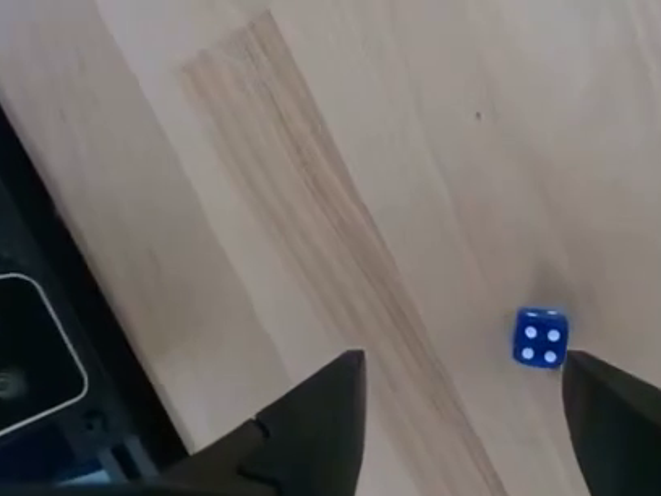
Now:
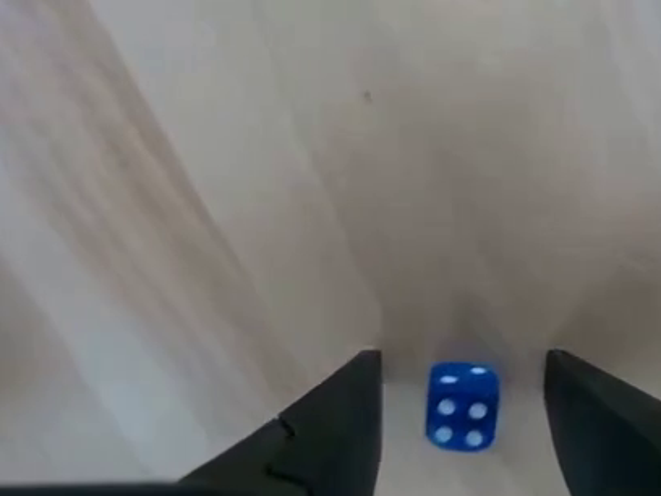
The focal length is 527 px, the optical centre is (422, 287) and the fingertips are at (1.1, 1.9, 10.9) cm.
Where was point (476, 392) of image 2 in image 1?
[552, 324]
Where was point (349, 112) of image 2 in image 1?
[465, 126]
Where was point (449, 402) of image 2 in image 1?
[532, 329]
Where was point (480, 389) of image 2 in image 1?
[554, 323]
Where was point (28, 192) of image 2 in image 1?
[236, 185]
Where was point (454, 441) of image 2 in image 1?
[535, 358]
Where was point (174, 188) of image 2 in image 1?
[339, 183]
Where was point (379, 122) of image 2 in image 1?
[487, 134]
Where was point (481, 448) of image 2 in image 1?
[556, 364]
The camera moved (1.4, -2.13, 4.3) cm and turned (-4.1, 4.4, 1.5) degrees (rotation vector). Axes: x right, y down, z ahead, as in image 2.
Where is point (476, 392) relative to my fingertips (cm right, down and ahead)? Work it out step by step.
Match in image 1: (552, 324)
Lens distortion: small
Corrected for the turn = (552, 324) rotated by (4.1, -4.4, -1.5) degrees = (510, 283)
Disparity in y = 283 - 392 = -109 px
Pixels from centre = 283 - 287 = -4 px
Depth = (focal length * move down - pixels from centre * move ahead) / disparity = (527 * (-2.13) - (-4) * 4.3) / (-109) = (-1122.51 - (-17.2)) / (-109) = -1105.31 / (-109) = 10.1 cm
Right of the camera = (x - centre x) * depth / focal length = (476 - 422) * 10.1 / 527 = 1.0 cm
Down from the camera = (y - centre y) * depth / focal length = (392 - 287) * 10.1 / 527 = 2.0 cm
Offset = (right, down, depth) - fingertips = (1.0, 2.0, 10.1) - (1.1, 1.9, 10.9) = (-0.1, 0.1, -0.8) cm
If I closed now, would that point be between the fingertips? yes
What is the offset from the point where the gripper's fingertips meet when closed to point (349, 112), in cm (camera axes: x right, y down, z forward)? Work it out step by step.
Match in image 1: (465, 126)
Lens distortion: small
Corrected for the turn = (465, 126) rotated by (4.1, -4.4, -1.5) degrees = (420, 84)
Disparity in x = 420 - 349 = 71 px
Pixels from centre = 420 - 422 = -2 px
Depth = (focal length * move right - pixels from centre * move ahead) / disparity = (527 * 1.4 - (-2) * 4.3) / 71 = (737.8 - (-8.6)) / 71 = 746.4 / 71 = 10.5 cm
Right of the camera = (x - centre x) * depth / focal length = (349 - 422) * 10.5 / 527 = -1.5 cm
Down from the camera = (y - centre y) * depth / focal length = (112 - 287) * 10.5 / 527 = -3.5 cm
Offset = (right, down, depth) - fingertips = (-1.5, -3.5, 10.5) - (1.1, 1.9, 10.9) = (-2.6, -5.4, -0.4) cm
If I closed now, would that point be between the fingertips? no
